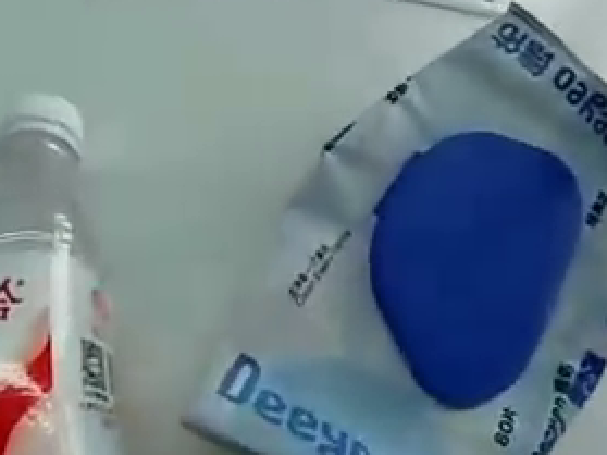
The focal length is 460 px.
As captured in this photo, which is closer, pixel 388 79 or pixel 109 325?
pixel 109 325

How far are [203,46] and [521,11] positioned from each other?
148 mm

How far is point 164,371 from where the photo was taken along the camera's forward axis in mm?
134

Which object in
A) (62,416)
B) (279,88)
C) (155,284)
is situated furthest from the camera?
(279,88)

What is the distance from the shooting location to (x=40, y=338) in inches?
3.34

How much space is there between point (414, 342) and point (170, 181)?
10.5 cm

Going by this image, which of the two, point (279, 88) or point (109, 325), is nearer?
point (109, 325)

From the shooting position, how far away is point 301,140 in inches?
7.38

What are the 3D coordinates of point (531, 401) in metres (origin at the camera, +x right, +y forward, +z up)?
(0.078, 0.136, -0.059)

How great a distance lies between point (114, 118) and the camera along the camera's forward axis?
0.181 meters

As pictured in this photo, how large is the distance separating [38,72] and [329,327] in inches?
7.29

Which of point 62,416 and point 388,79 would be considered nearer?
point 62,416

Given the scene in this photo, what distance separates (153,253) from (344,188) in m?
0.070

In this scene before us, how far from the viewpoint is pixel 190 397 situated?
0.131m

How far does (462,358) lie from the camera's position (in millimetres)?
135

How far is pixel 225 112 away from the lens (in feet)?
0.622

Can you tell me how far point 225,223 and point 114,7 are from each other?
15.6cm

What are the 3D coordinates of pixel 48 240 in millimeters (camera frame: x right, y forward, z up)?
(-63, 101, -1)

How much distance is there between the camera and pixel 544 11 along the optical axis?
30.3 cm

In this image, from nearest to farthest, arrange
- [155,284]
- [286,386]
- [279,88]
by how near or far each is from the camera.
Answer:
[286,386] < [155,284] < [279,88]

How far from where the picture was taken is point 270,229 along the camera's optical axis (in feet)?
0.540

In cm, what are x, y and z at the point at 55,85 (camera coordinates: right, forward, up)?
(-11.8, 18.6, 6.9)

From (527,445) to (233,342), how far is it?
105 millimetres
